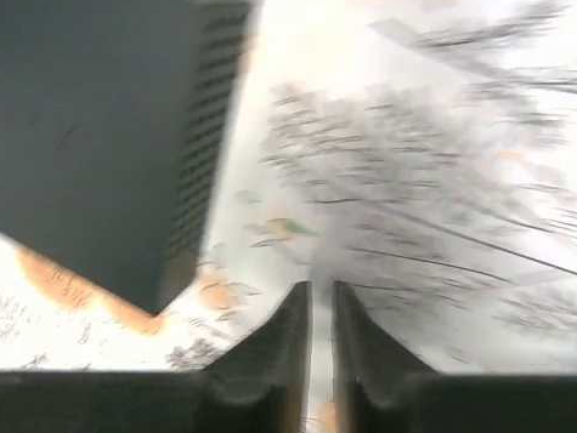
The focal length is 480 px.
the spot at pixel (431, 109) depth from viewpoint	0.125 metres.
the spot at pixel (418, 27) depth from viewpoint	0.118 metres.
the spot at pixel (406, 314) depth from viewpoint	0.153 metres.
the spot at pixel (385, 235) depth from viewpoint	0.144 metres.
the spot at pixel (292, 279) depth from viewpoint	0.164 metres.
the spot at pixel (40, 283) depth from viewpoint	0.215 metres.
